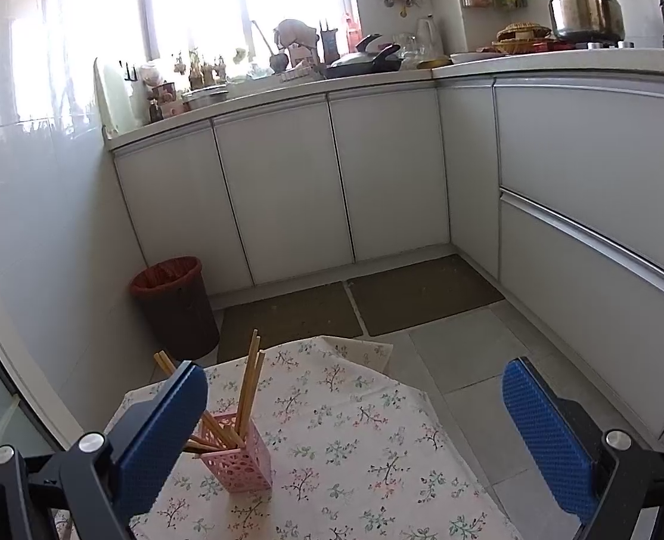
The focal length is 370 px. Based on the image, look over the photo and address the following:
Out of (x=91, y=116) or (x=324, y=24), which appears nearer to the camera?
(x=91, y=116)

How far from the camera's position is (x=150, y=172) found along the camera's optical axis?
1.165 meters

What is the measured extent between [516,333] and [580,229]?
0.444 meters

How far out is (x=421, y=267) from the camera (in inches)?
57.59

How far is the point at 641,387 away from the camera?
51.3 cm

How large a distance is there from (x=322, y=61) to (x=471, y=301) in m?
1.251

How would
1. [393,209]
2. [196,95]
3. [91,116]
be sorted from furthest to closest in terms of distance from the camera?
[196,95], [393,209], [91,116]

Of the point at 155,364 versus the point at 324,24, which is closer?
the point at 155,364

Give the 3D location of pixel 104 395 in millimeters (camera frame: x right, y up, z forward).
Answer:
(-624, -341, 821)

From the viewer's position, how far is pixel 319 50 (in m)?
1.508

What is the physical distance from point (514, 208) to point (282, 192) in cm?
77.1

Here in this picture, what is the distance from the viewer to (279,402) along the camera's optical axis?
0.602 metres

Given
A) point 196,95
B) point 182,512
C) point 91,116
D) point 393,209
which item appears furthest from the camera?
point 196,95

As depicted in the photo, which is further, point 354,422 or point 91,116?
point 91,116

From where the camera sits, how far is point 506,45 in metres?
1.064

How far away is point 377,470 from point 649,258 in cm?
57.7

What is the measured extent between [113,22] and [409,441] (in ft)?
5.765

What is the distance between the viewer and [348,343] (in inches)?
30.21

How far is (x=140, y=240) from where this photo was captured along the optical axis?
1.264m

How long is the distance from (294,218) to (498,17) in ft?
4.202

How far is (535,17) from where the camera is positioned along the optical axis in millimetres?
1097

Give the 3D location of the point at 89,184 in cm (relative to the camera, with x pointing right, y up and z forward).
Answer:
(-76.4, 25.9, 94.8)

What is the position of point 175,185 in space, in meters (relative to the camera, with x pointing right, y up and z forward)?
(-0.559, 0.296, 1.199)
